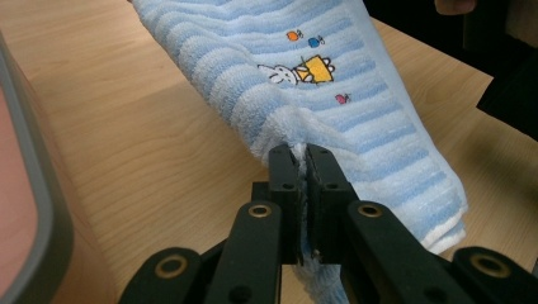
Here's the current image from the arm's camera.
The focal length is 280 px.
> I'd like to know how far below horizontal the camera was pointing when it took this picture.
~51 degrees.
